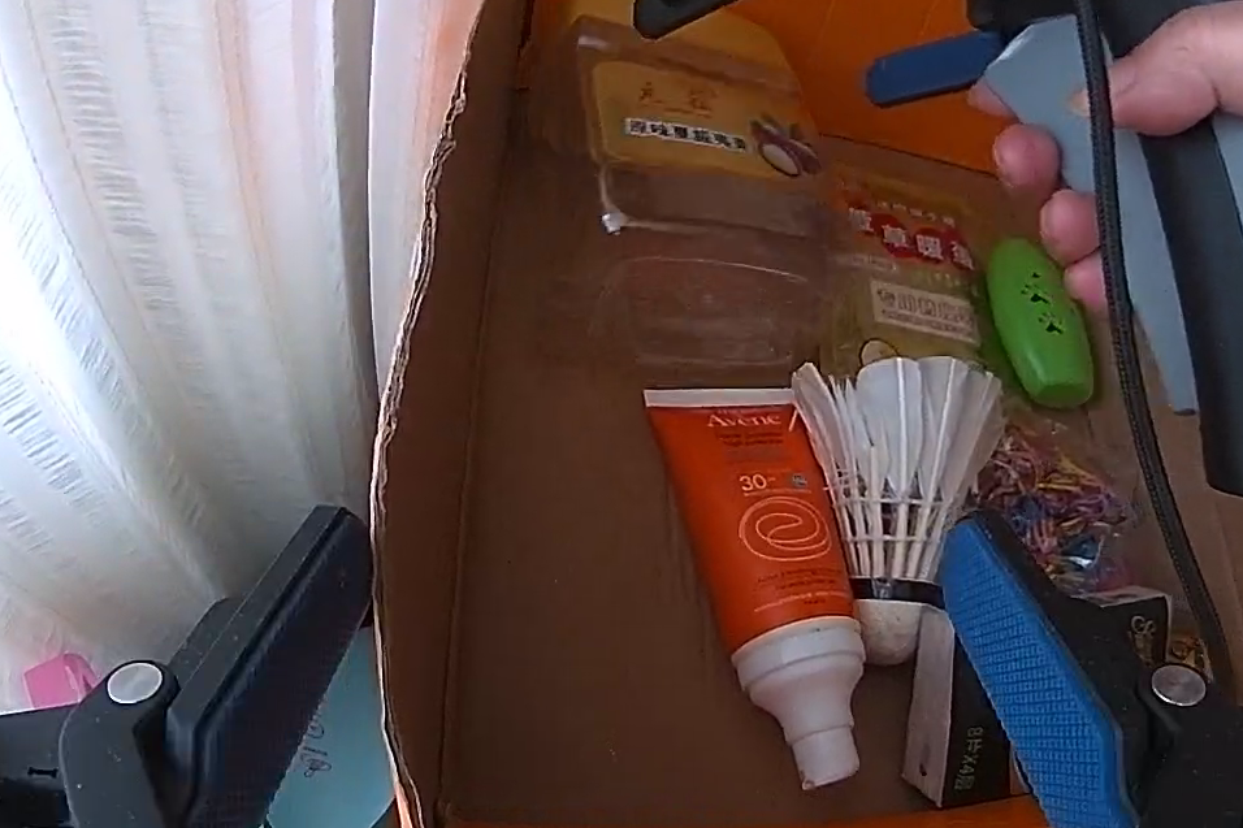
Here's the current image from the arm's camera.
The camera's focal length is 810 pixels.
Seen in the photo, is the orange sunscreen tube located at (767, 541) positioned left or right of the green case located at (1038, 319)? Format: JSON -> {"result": "left"}
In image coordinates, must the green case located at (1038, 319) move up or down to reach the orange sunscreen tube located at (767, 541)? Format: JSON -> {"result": "down"}
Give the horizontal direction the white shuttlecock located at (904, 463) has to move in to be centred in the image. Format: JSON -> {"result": "left"}
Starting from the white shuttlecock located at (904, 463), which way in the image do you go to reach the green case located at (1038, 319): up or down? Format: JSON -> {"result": "up"}
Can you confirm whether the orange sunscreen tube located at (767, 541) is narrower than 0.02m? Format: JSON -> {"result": false}
